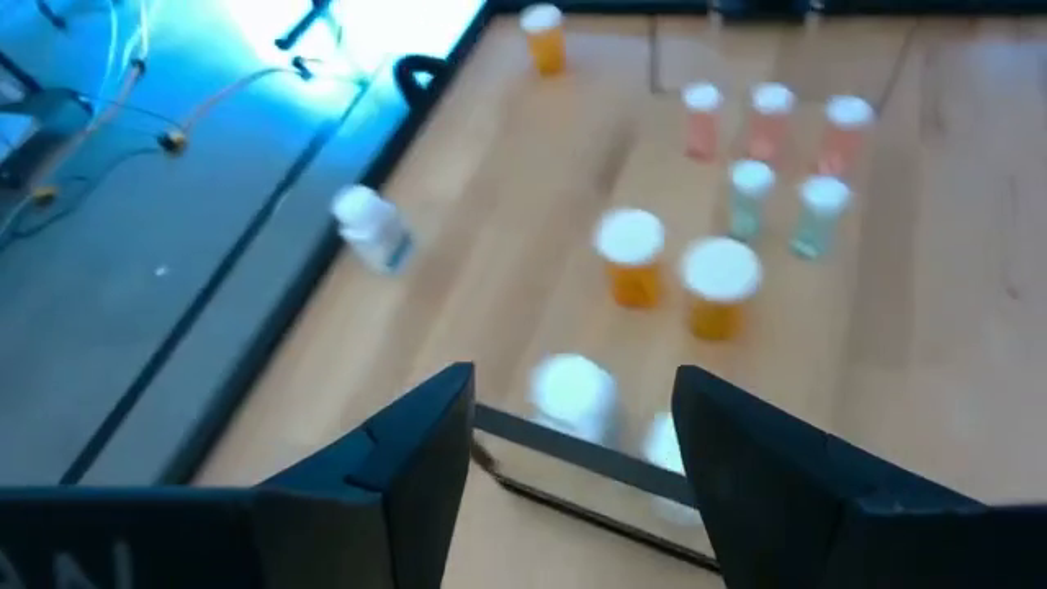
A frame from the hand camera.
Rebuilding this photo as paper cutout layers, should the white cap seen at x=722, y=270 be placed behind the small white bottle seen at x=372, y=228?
no
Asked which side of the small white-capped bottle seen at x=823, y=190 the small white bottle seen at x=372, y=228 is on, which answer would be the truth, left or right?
left
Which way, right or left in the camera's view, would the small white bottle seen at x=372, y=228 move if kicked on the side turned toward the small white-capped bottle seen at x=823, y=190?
left
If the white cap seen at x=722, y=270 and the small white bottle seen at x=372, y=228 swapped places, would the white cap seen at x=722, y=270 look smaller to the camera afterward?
yes
